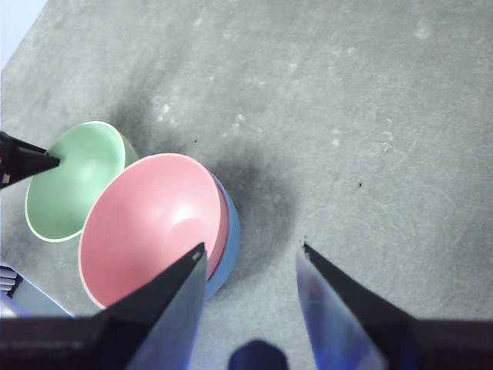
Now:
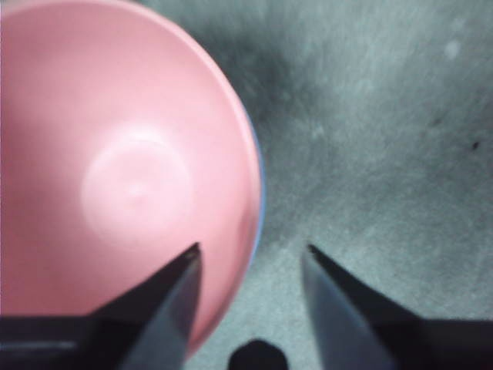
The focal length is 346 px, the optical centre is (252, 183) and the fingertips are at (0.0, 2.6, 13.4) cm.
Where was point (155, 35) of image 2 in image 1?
[185, 164]
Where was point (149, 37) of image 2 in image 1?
[184, 167]
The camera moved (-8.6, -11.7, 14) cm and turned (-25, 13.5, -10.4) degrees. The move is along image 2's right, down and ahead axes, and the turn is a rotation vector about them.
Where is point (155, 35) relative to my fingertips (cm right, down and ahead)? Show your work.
Same point in image 1: (185, 164)
Lens distortion: small
Corrected for the turn = (185, 164) rotated by (25, -13.5, 10.4) degrees = (98, -36)
Parallax in y = -36 - 35 = -71 px
Pixels from centre = -36 - 183 = -219 px
Depth = (focal length * move down - pixels from centre * move ahead) / parallax = (346 * (-11.7) - (-219) * 14) / (-71) = (-4048.2 - (-3066)) / (-71) = -982.2 / (-71) = 13.8 cm
Right of the camera = (x - centre x) * depth / focal length = (155 - 252) * 13.8 / 346 = -3.9 cm
Down from the camera = (y - centre y) * depth / focal length = (35 - 183) * 13.8 / 346 = -5.9 cm
From the fingertips = (right, down, depth) - fingertips = (-3.9, -5.9, 13.8) - (0.0, 2.6, 13.4) = (-3.9, -8.5, 0.4) cm
If I closed now, would that point be between the fingertips? no
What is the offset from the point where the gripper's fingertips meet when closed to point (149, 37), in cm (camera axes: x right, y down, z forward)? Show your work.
Same point in image 1: (184, 167)
Lens distortion: small
Corrected for the turn = (184, 167) rotated by (25, -13.5, 10.4) degrees = (97, -32)
Parallax in y = -32 - 37 = -69 px
Pixels from centre = -32 - 183 = -215 px
Depth = (focal length * move down - pixels from centre * move ahead) / parallax = (346 * (-11.7) - (-215) * 14) / (-69) = (-4048.2 - (-3010)) / (-69) = -1038.2 / (-69) = 15.0 cm
Right of the camera = (x - centre x) * depth / focal length = (149 - 252) * 15.0 / 346 = -4.5 cm
Down from the camera = (y - centre y) * depth / focal length = (37 - 183) * 15.0 / 346 = -6.3 cm
From the fingertips = (right, down, depth) - fingertips = (-4.5, -6.3, 15.0) - (0.0, 2.6, 13.4) = (-4.5, -8.9, 1.6) cm
If I closed now, would that point be between the fingertips? no
